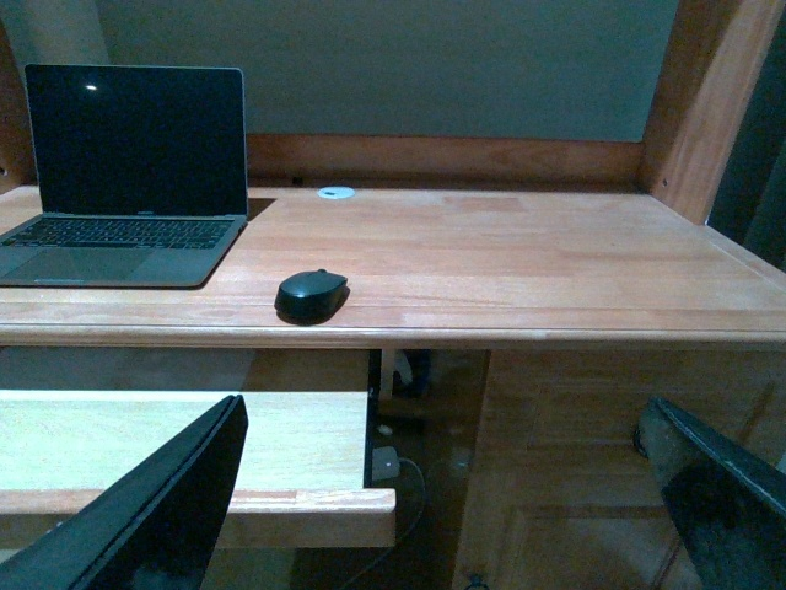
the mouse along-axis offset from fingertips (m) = 0.326
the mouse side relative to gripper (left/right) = left
